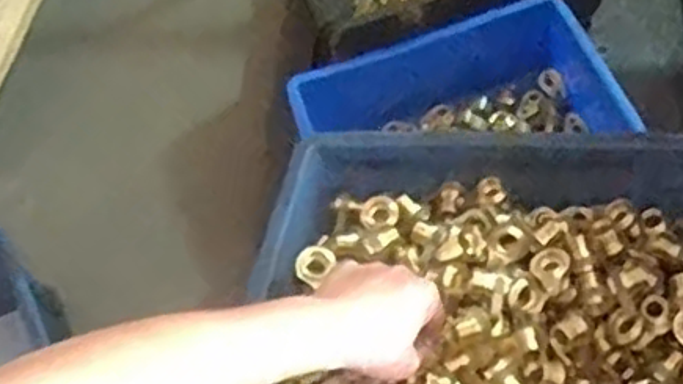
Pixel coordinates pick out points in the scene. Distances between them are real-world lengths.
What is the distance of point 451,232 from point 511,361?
11.0 cm

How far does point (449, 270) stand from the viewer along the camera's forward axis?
0.687 m

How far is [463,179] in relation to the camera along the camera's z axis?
76.6 centimetres

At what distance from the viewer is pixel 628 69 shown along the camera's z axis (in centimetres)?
111.7

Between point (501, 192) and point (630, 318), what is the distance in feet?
0.494

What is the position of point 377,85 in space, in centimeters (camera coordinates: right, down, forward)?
(4.4, -12.8, 106.6)

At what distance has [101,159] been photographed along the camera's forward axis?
1.407 meters

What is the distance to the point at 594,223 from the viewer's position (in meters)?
0.724

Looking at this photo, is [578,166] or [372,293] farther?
[578,166]

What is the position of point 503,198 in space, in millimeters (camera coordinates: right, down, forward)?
(136, 6, 737)

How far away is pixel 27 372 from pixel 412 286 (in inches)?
10.18

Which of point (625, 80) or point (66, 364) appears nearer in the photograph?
point (66, 364)

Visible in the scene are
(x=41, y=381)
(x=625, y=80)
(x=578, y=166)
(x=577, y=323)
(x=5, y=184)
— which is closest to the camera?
(x=41, y=381)

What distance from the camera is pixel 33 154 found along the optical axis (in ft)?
4.601

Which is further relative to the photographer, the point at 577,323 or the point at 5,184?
the point at 5,184

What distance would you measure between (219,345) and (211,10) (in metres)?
1.101

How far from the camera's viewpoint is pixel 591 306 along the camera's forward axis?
0.671 m

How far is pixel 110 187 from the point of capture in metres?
1.389

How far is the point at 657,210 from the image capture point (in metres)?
0.724

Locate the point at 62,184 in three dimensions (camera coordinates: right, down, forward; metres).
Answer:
(-0.403, -0.014, 1.390)

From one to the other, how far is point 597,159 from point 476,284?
148mm

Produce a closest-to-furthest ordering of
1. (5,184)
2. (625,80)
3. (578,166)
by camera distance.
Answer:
1. (578,166)
2. (625,80)
3. (5,184)

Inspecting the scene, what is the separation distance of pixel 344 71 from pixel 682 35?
1.477 ft
